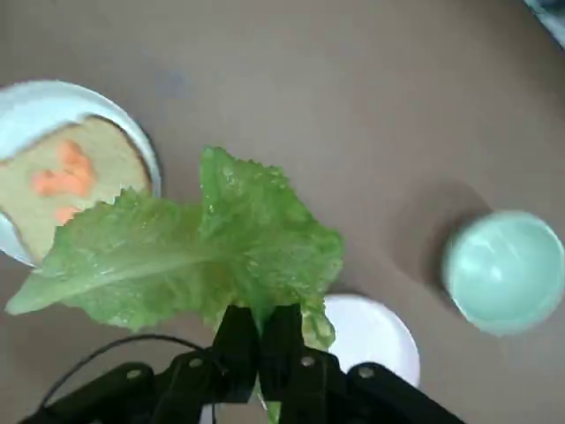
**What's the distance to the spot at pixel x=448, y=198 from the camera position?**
37.8 cm.

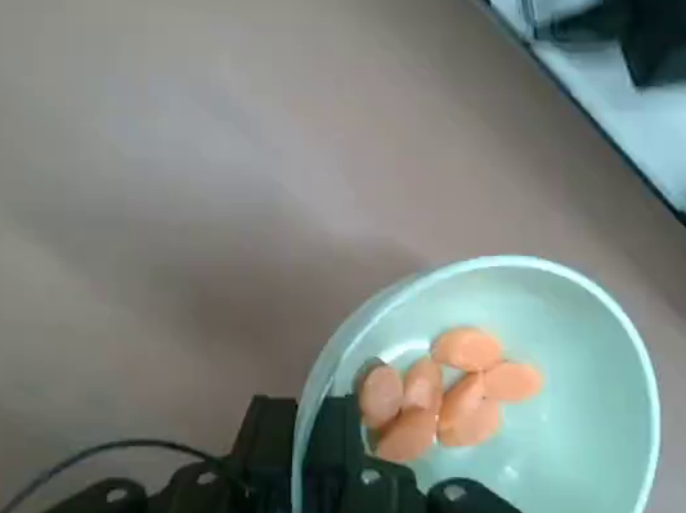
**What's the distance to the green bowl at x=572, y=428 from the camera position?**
17.9 cm.

